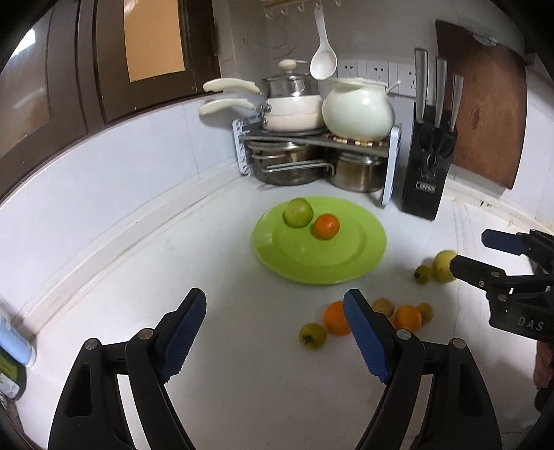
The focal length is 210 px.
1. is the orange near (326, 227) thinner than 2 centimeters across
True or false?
false
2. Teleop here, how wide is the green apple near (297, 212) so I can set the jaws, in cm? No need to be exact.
Around 5 centimeters, I'd say.
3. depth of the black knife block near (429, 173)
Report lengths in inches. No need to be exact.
Estimated at 13 inches.
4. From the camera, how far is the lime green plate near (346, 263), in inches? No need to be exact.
About 12 inches.
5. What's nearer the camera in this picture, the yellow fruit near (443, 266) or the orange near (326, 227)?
Going with the yellow fruit.
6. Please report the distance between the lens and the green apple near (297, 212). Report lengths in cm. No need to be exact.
Roughly 36 centimeters.
